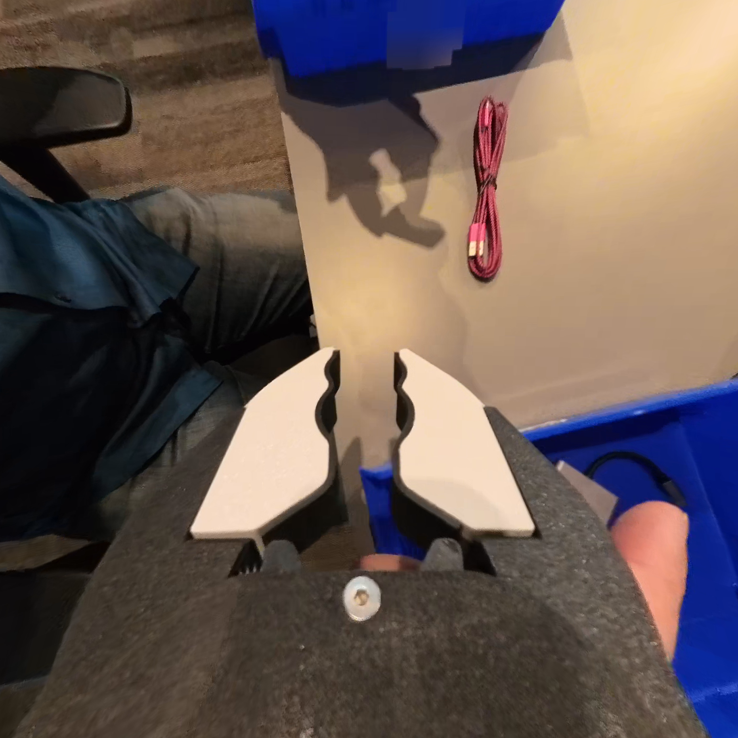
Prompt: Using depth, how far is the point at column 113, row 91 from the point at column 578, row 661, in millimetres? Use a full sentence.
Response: From the point at column 113, row 91 to the point at column 578, row 661 it is 563 millimetres.

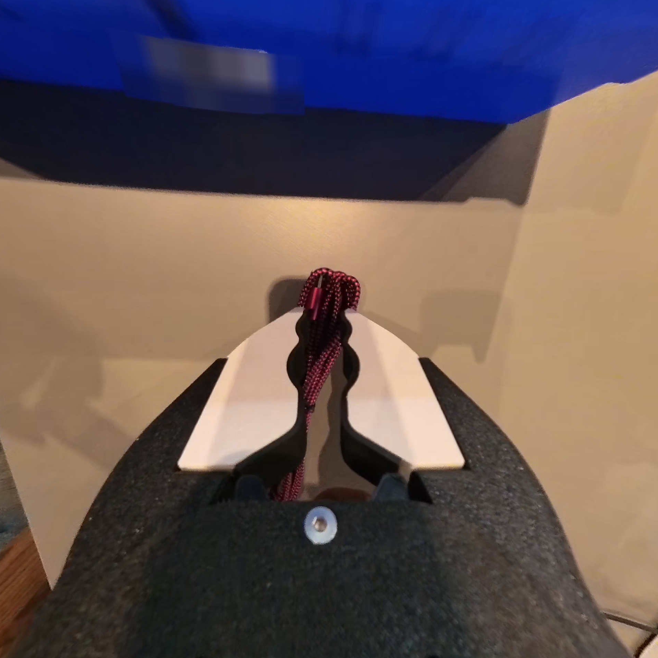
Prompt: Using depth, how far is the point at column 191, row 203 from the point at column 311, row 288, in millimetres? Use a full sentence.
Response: From the point at column 191, row 203 to the point at column 311, row 288 it is 73 millimetres.

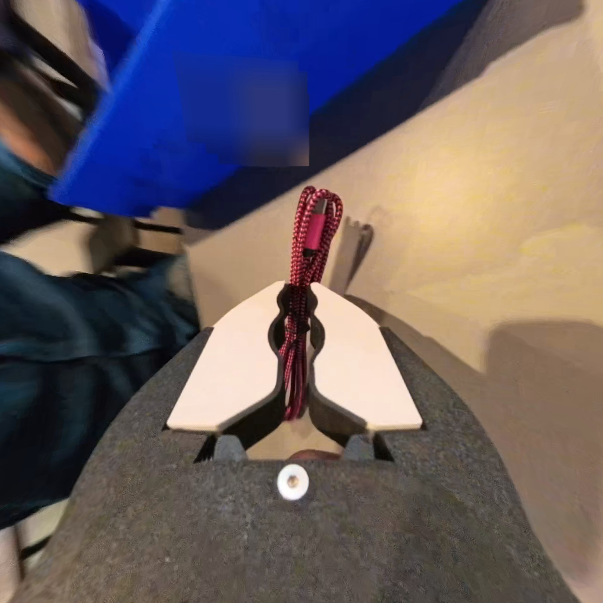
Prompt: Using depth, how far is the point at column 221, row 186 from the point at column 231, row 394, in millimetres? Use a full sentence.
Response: From the point at column 221, row 186 to the point at column 231, row 394 it is 212 millimetres.

